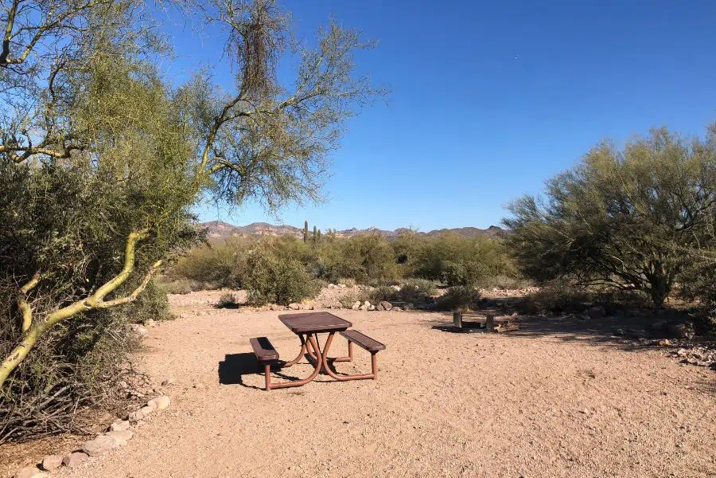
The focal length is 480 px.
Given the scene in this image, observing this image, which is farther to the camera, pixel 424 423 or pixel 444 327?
pixel 444 327

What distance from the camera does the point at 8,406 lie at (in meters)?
4.30

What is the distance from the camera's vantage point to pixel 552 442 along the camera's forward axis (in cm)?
440

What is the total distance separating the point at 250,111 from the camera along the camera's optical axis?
6.56m

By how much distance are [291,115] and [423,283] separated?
1290 centimetres

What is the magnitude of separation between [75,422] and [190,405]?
133 cm

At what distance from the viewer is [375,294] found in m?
16.1

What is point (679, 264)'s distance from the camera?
10164 millimetres

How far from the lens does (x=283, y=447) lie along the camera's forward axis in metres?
4.54

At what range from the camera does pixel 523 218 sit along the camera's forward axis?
44.4ft

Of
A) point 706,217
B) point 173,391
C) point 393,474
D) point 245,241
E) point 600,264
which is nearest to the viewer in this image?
point 393,474

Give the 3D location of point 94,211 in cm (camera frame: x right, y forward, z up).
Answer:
(-228, 418, 24)

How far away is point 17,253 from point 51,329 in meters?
0.77

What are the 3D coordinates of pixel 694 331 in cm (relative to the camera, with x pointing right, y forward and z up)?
(599, 860, -163)

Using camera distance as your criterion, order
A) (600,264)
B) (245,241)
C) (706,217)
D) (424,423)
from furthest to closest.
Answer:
1. (245,241)
2. (600,264)
3. (706,217)
4. (424,423)

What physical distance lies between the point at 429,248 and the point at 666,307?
572 inches

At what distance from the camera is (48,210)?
4.08m

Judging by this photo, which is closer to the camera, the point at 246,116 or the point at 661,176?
the point at 246,116

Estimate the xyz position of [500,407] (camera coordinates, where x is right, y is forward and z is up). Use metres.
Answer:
(1.61, 5.44, -1.89)

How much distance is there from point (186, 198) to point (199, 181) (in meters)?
0.27

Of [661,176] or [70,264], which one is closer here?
[70,264]

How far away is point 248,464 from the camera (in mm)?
4191

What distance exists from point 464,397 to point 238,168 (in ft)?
14.1
